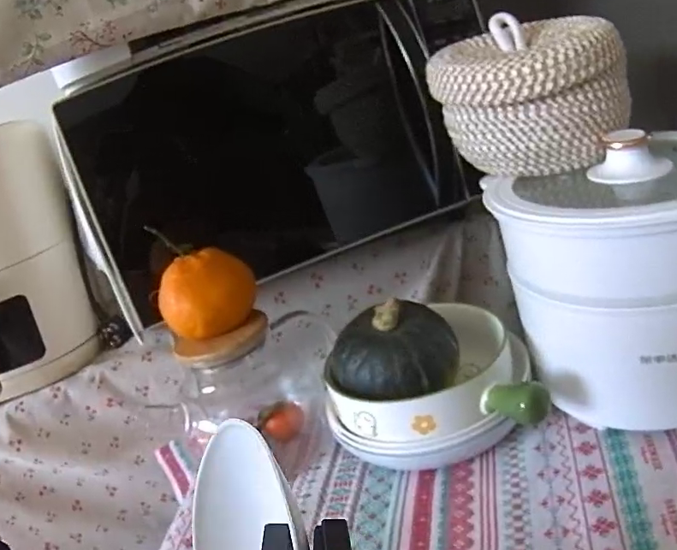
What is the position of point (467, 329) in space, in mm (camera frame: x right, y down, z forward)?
(109, 45, 526)

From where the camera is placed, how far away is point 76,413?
2.118 ft

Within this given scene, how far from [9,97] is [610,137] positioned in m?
0.782

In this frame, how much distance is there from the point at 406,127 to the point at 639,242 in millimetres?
353

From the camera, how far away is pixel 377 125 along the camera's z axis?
662 mm

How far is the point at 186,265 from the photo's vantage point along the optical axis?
1.664 feet

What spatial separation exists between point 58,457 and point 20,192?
0.984 ft

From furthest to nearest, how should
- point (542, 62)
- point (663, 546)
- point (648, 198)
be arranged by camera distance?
point (542, 62) > point (648, 198) > point (663, 546)

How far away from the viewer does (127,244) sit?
0.589m

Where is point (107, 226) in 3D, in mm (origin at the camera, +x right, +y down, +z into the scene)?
(-220, -51, 579)

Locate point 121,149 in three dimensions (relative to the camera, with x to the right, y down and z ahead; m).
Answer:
(-0.203, -0.124, 0.567)

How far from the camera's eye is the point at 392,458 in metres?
0.464

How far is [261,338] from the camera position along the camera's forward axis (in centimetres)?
52.2

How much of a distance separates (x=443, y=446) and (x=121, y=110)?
0.413m

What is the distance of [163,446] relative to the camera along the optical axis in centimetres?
67.9

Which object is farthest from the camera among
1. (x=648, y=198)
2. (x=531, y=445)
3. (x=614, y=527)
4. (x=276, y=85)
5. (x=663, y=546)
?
(x=276, y=85)

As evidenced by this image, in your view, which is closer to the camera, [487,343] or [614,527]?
[614,527]

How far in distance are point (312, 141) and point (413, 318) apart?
240 mm

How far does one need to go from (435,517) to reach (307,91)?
42.2 centimetres

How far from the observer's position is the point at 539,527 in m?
0.388

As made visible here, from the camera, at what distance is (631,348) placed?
1.321 feet

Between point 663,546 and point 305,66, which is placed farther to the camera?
point 305,66
